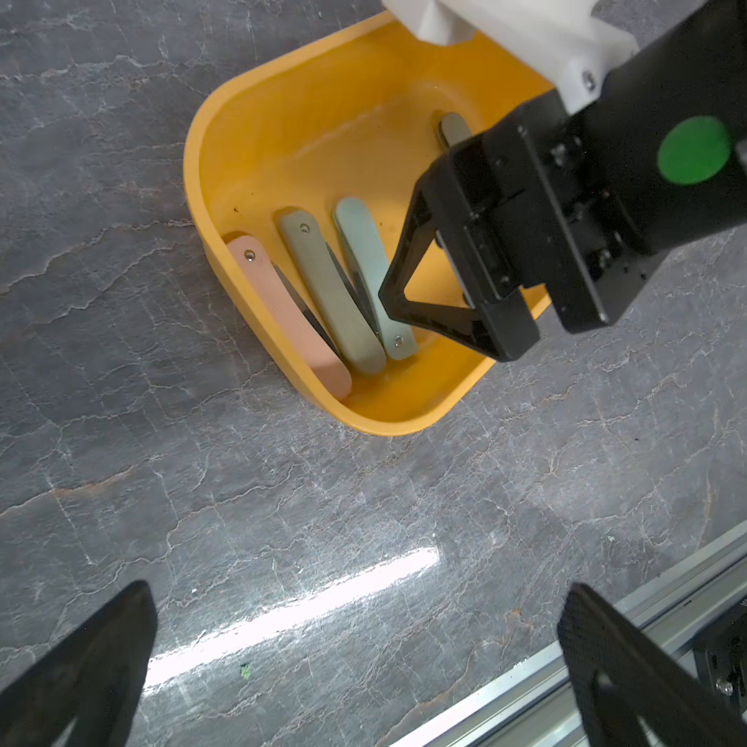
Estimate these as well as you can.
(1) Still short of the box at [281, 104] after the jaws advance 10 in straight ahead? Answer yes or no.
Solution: No
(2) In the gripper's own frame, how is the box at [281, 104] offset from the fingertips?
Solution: Move the gripper 0.034 m to the left, 0.104 m up and 0.177 m forward.
